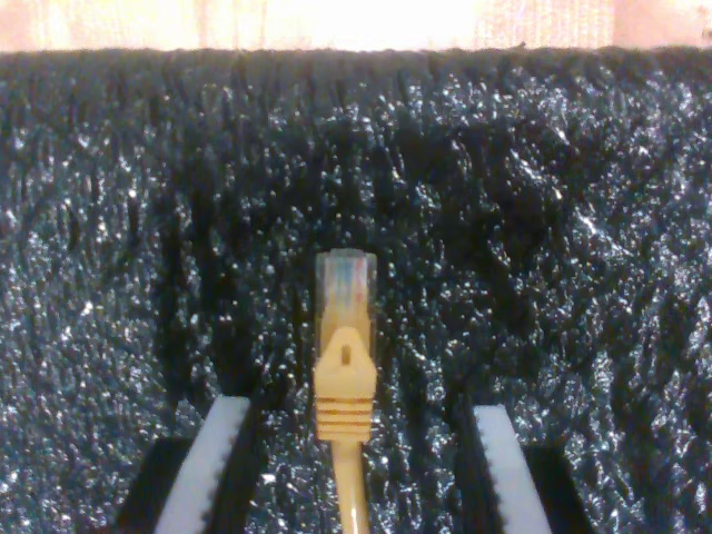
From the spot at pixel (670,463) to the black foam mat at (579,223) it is 6 centimetres.
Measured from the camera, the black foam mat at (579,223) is 14 centimetres away.
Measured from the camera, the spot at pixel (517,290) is 14 centimetres away.
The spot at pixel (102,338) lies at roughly 14 centimetres from the camera.
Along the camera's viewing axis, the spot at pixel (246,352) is 14 centimetres out.
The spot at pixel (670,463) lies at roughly 16 centimetres from the camera.
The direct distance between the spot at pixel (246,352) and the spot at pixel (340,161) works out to 4 centimetres.
